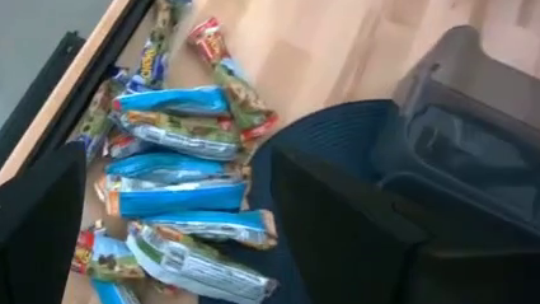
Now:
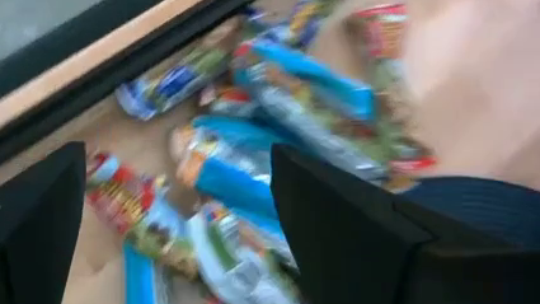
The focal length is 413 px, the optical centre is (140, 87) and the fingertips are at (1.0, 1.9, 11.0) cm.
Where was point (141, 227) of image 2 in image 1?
[94, 261]
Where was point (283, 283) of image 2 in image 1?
[204, 252]
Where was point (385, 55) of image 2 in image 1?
[215, 60]
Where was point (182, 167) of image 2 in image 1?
[108, 206]
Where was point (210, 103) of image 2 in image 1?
[108, 153]
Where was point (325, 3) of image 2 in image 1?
[160, 43]
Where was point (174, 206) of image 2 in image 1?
[114, 235]
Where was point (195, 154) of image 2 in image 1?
[111, 193]
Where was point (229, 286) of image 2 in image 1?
[166, 273]
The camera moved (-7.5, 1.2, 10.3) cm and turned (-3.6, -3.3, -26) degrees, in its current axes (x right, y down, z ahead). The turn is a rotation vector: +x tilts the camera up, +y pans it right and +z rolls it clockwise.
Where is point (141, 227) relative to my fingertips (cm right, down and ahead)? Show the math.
Match in image 1: (94, 261)
Lens distortion: small
Corrected for the turn = (94, 261) rotated by (3.6, 3.3, 26) degrees = (54, 200)
Parallax in x = 54 - 141 = -87 px
Pixels from centre = 54 - 140 = -86 px
Depth = (focal length * move right - pixels from centre * move ahead) / parallax = (413 * (-7.5) - (-86) * 10.3) / (-87) = (-3097.5 - (-885.8)) / (-87) = -2211.7 / (-87) = 25.4 cm
Right of the camera = (x - centre x) * depth / focal length = (141 - 140) * 25.4 / 413 = 0.1 cm
Down from the camera = (y - centre y) * depth / focal length = (227 - 87) * 25.4 / 413 = 8.6 cm
From the fingertips = (right, down, depth) - fingertips = (0.1, 8.6, 25.4) - (1.0, 1.9, 11.0) = (-0.9, 6.7, 14.4) cm
If I closed now, would that point be between the fingertips? no
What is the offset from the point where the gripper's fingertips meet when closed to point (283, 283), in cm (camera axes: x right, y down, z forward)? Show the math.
Match in image 1: (204, 252)
Lens distortion: small
Corrected for the turn = (204, 252) rotated by (3.6, 3.3, 26) degrees = (154, 240)
Parallax in x = 154 - 283 = -129 px
Pixels from centre = 154 - 140 = 14 px
Depth = (focal length * move right - pixels from centre * move ahead) / parallax = (413 * (-7.5) - 14 * 10.3) / (-129) = (-3097.5 - 144.2) / (-129) = -3241.7 / (-129) = 25.1 cm
Right of the camera = (x - centre x) * depth / focal length = (283 - 140) * 25.1 / 413 = 8.7 cm
Down from the camera = (y - centre y) * depth / focal length = (283 - 87) * 25.1 / 413 = 11.9 cm
From the fingertips = (right, down, depth) - fingertips = (8.7, 11.9, 25.1) - (1.0, 1.9, 11.0) = (7.7, 10.0, 14.1) cm
If I closed now, would that point be between the fingertips? no
